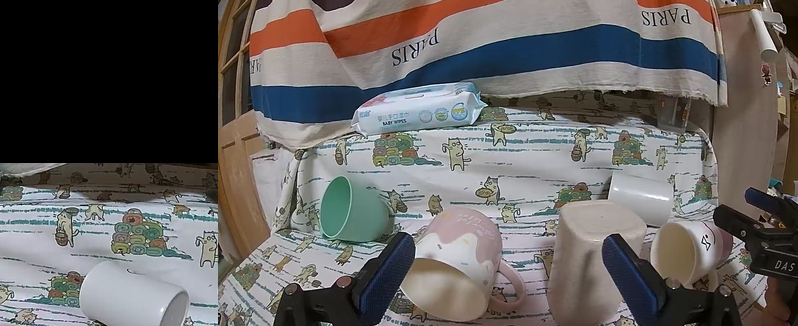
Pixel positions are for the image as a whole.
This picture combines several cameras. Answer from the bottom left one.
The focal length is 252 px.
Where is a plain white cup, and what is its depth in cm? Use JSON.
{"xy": [133, 305], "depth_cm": 26.9}
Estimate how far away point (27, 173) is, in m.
0.402
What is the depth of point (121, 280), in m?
0.289
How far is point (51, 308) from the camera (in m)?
0.359
